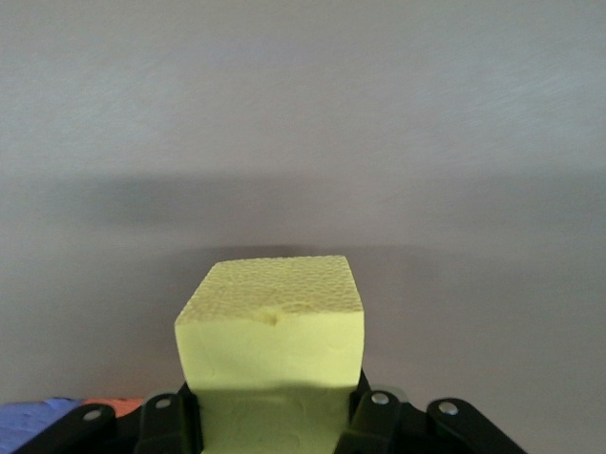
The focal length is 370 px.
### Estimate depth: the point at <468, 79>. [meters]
approximately 0.189 m

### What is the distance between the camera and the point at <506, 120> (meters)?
approximately 0.191 m

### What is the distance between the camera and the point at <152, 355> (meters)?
approximately 0.237 m

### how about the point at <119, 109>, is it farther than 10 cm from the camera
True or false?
true

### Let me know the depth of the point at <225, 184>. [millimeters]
approximately 210 mm

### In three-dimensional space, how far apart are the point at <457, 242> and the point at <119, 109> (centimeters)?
approximately 20.4 cm

